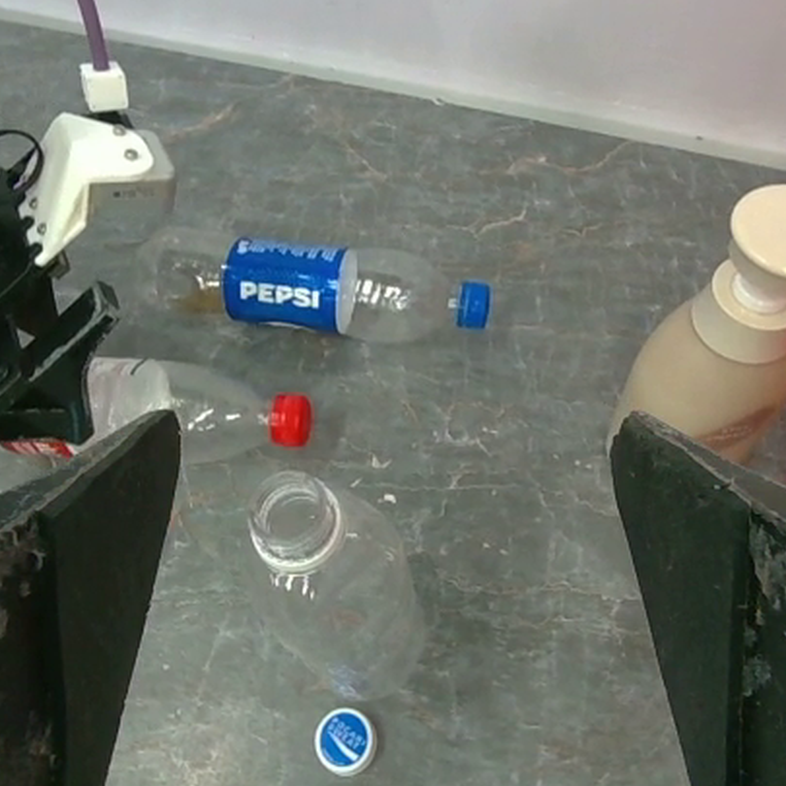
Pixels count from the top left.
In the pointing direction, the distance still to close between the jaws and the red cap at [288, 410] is 171mm.
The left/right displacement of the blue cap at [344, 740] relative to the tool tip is 28mm left.
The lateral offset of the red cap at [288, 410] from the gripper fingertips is 64mm left.
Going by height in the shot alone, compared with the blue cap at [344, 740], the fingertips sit higher.
